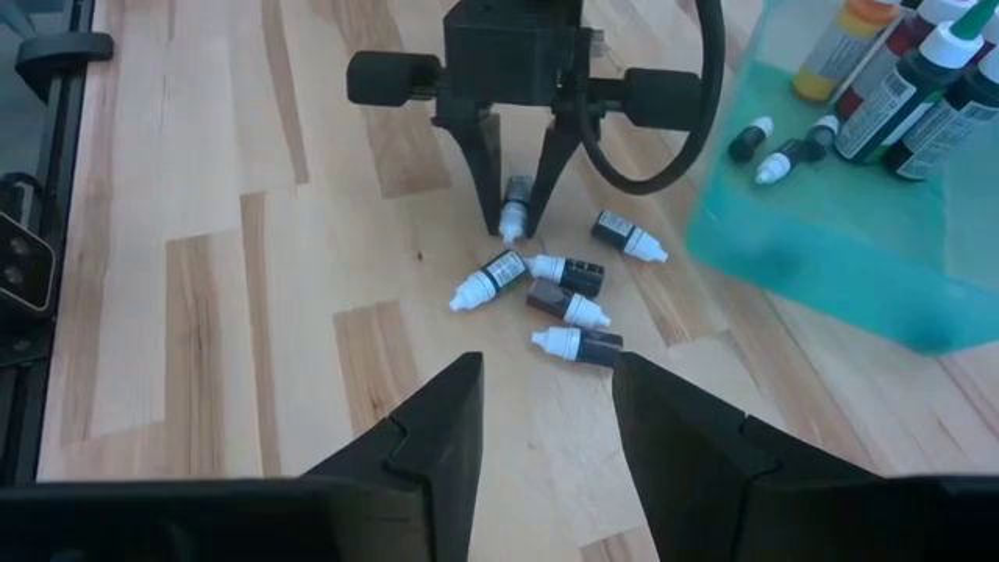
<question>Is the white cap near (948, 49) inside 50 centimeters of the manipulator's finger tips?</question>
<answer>Yes.</answer>
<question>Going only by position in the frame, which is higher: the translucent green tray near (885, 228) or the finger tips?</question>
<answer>The translucent green tray near (885, 228).</answer>
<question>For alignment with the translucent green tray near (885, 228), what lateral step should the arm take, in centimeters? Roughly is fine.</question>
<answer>Right: 26 centimeters.</answer>
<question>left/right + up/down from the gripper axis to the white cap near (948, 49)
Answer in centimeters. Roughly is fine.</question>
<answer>Right: 26 centimeters; up: 8 centimeters.</answer>
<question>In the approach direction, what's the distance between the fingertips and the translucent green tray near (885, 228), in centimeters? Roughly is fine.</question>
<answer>24 centimeters.</answer>
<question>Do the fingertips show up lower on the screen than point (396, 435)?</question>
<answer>No.</answer>
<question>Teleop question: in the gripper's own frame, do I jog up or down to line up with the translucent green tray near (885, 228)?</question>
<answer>Down.</answer>
